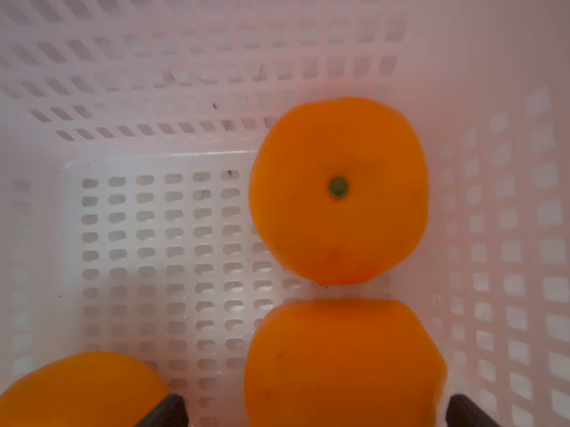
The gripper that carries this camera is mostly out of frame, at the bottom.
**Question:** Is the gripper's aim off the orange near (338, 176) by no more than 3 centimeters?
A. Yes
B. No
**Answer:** B

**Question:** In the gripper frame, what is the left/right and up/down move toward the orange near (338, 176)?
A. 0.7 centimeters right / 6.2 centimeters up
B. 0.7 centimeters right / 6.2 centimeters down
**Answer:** A

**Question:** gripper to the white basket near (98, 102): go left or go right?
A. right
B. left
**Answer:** B

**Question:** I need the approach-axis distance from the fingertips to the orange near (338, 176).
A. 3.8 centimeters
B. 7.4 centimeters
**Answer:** A

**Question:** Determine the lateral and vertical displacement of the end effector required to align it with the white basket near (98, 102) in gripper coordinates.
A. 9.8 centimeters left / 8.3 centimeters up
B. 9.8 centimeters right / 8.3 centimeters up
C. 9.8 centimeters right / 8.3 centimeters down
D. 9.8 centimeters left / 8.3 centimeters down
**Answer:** A

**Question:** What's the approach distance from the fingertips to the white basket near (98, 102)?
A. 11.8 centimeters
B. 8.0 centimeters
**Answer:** B

